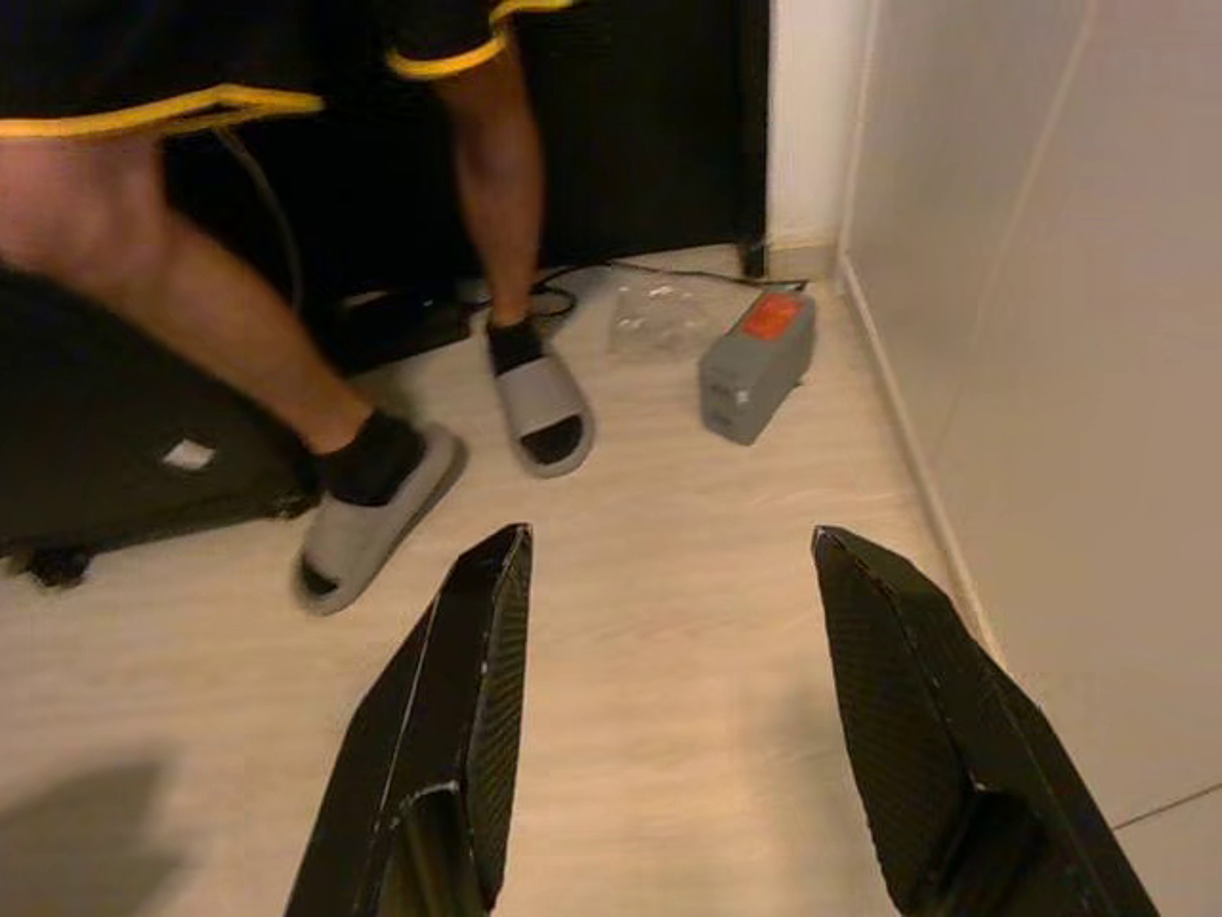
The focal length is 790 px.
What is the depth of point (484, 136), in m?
0.80
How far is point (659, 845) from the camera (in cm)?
71.7
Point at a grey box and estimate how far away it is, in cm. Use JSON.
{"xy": [758, 365], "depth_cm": 90.2}
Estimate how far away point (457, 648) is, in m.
0.08
